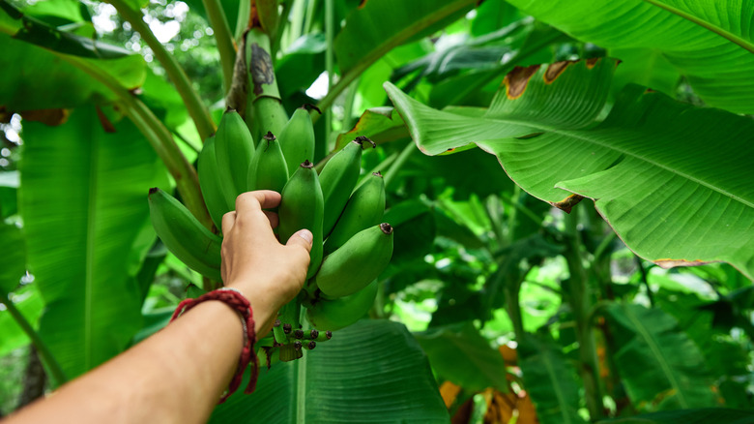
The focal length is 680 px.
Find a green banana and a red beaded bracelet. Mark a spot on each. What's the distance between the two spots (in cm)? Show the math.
Green banana: pixel (303, 210), depth ~ 68.6 cm
Red beaded bracelet: pixel (248, 333), depth ~ 52.3 cm
Gap in the image plane ~ 9.7 cm
Depth gap = 68.6 - 52.3 = 16.3 cm
Straight-line distance = sqrt(gap in the image plane**2 + depth gap**2) = sqrt(9.7**2 + 16.3**2) = 19.0 cm
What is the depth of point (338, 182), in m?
0.761
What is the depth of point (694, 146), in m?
0.801
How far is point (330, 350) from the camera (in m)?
0.982
